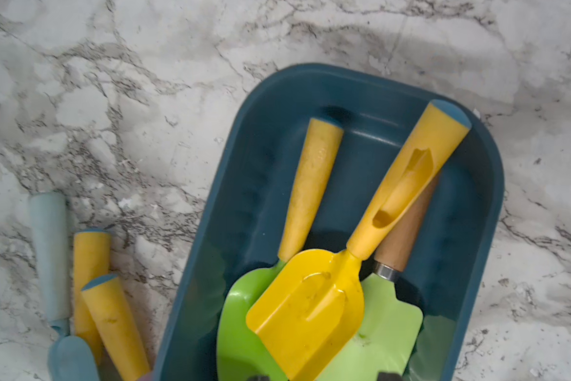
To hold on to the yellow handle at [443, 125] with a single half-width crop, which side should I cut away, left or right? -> Left
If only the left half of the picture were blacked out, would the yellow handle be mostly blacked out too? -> No
